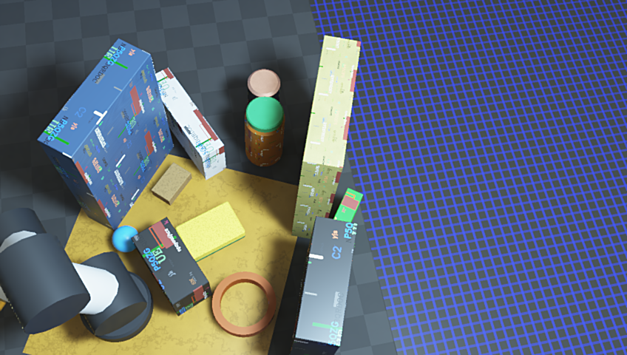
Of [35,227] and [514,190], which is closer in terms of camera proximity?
[35,227]

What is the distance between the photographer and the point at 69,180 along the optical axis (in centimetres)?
93.8

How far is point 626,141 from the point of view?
77.04 inches

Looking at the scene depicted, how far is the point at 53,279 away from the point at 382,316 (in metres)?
0.524

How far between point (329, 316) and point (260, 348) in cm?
21.8

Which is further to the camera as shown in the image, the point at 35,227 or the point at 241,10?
the point at 241,10

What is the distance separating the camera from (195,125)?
1076mm

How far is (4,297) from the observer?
36.24 inches

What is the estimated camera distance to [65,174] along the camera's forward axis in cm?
91.8

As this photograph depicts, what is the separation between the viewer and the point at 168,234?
1.009m

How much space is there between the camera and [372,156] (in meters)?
1.869

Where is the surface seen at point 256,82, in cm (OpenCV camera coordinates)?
(-9.1, -15.4, 106.9)

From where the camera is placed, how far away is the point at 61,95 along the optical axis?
1.182m

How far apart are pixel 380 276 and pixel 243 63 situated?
745mm

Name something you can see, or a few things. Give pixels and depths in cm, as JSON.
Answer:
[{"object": "box", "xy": [111, 134], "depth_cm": 90.6}]

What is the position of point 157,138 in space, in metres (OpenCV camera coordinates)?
(-0.252, -0.063, 1.068)

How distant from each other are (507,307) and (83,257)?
3.656 feet

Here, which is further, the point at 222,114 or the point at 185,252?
the point at 222,114
